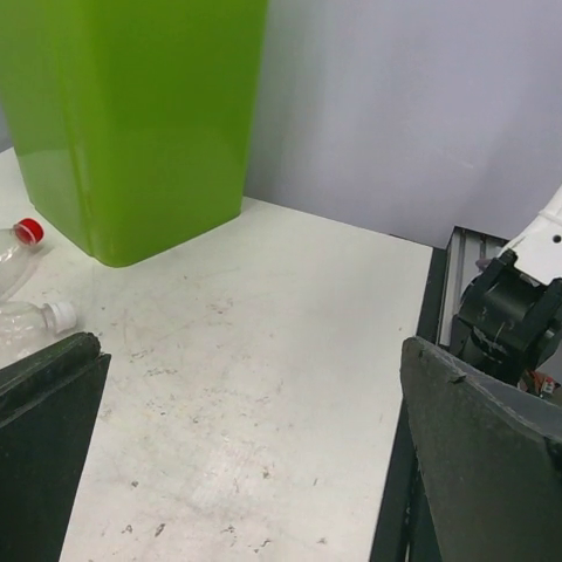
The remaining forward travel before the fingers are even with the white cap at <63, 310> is 22.3cm.
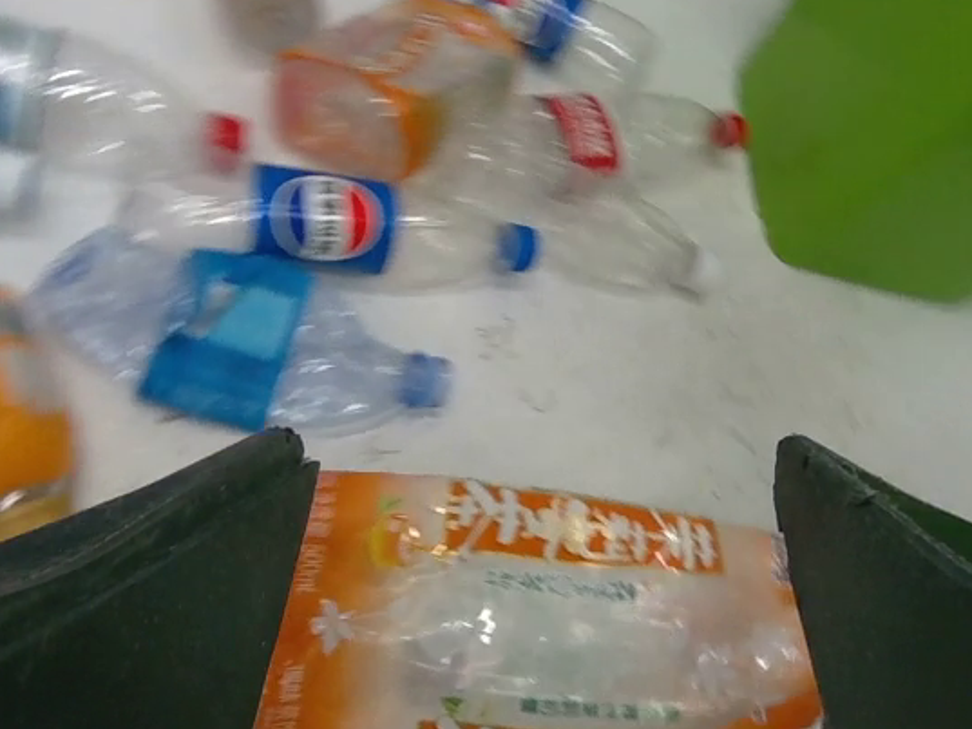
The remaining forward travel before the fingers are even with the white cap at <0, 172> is 22.1cm.
